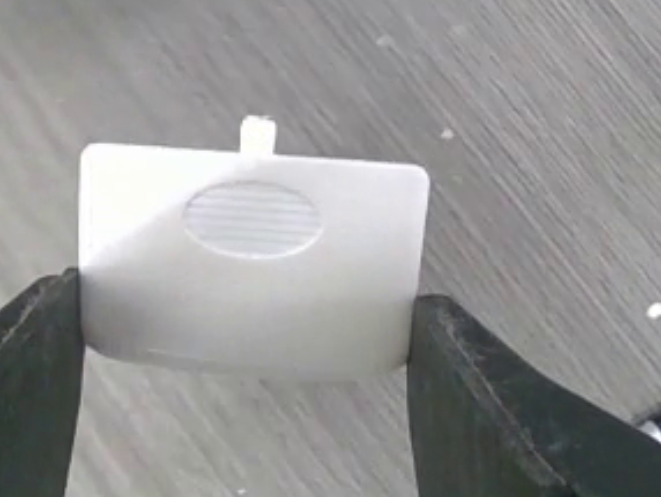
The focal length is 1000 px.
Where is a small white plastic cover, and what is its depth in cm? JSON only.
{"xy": [248, 248], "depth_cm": 14.5}
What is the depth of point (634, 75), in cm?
30.1
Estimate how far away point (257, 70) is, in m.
0.312
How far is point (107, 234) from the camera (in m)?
0.146
